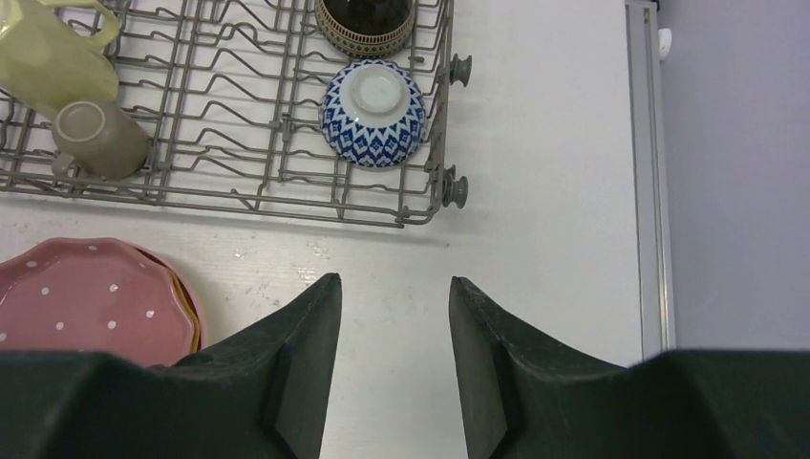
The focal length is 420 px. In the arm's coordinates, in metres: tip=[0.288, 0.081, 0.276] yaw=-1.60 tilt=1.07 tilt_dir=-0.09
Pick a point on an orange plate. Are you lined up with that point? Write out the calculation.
Orange plate: pixel (197, 321)
Where the gripper would land if lowered vertically: (368, 298)
Offset right in the picture ≈ -0.146 m
Offset up in the picture ≈ -0.022 m
Picture right, in the arm's axes = (cos(yaw), sin(yaw)) = (cos(-1.60), sin(-1.60)) = (-0.029, -1.000)
Picture up, in the arm's axes = (-sin(yaw), cos(yaw)) = (1.000, -0.029)
Move = offset right · picture right + offset up · picture up = -0.146 · (-0.029, -1.000) + (-0.022) · (1.000, -0.029) = (-0.018, 0.147) m
Goal = tip + move = (0.288, 0.081) + (-0.018, 0.147) = (0.270, 0.228) m
Distance to move = √((-0.018)² + 0.147²) = 0.148 m
Lined up (within 0.02 m)? 0.148 ≥ 0.02, so no
